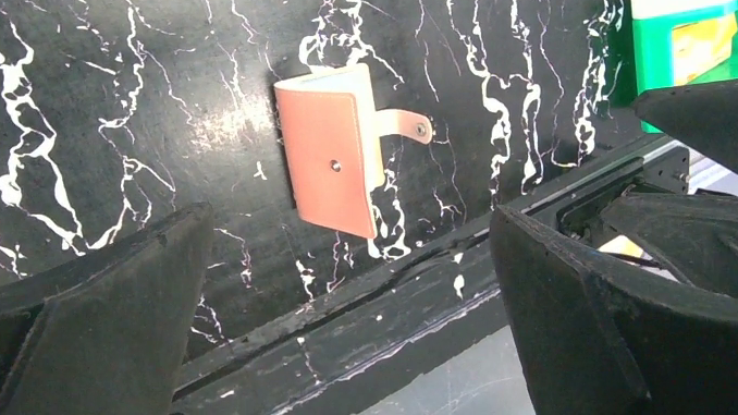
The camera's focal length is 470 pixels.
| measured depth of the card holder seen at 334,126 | 30.6 centimeters |
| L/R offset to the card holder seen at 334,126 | Left: 1.2 centimeters |
